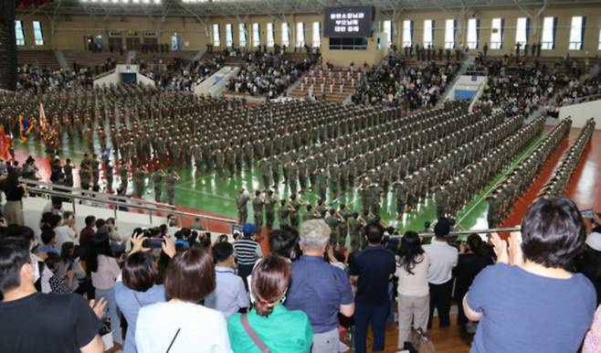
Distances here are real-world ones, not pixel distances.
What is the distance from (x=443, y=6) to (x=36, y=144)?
91.8 ft

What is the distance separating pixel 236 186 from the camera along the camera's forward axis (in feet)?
46.4

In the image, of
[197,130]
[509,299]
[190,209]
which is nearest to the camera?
[509,299]

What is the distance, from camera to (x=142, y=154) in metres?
16.0

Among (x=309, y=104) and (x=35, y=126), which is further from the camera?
(x=309, y=104)

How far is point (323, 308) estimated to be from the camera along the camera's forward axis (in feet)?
9.10

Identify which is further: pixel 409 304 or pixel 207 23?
pixel 207 23

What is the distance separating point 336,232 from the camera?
31.0 ft

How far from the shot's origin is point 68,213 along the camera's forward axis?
6859 millimetres

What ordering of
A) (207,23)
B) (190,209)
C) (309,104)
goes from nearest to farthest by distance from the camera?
(190,209) < (309,104) < (207,23)

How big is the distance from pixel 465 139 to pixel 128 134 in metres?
12.4

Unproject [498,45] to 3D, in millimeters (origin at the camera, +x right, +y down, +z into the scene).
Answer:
(13835, -9170, 33250)

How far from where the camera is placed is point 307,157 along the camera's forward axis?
14203mm

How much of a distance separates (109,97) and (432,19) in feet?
77.3

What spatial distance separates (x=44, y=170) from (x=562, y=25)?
3114cm

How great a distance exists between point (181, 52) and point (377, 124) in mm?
28656

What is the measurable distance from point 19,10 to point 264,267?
44119mm

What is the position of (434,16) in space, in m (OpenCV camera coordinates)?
(9.97, -11.94, 35.41)

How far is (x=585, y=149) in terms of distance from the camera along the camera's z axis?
19.1 m

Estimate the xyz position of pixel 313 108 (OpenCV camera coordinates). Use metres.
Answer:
(0.65, -3.33, 23.25)

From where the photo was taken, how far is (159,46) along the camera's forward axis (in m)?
44.7

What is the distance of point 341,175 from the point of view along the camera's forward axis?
1313 cm

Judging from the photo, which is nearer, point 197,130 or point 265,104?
point 197,130
